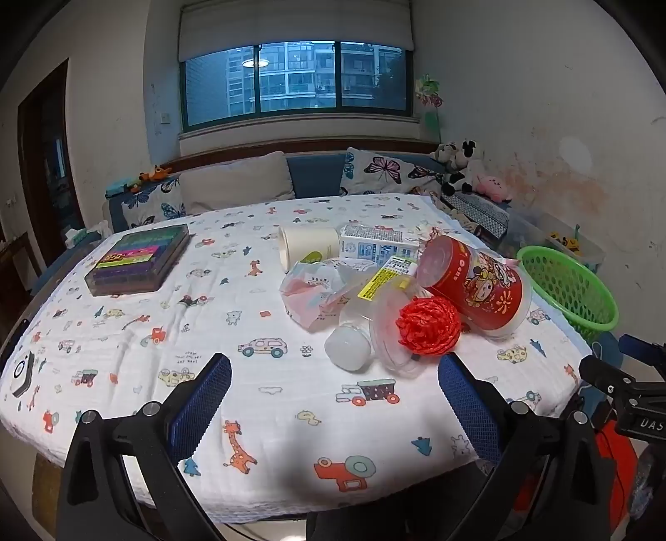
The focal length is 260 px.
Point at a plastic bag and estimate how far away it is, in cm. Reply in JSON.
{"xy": [313, 288], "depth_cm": 28.9}
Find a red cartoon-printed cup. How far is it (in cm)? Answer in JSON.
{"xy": [489, 291], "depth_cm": 21.4}
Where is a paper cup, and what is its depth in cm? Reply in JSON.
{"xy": [308, 245], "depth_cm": 36.6}
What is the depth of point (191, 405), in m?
0.071
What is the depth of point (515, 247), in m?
0.893
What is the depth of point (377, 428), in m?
0.191
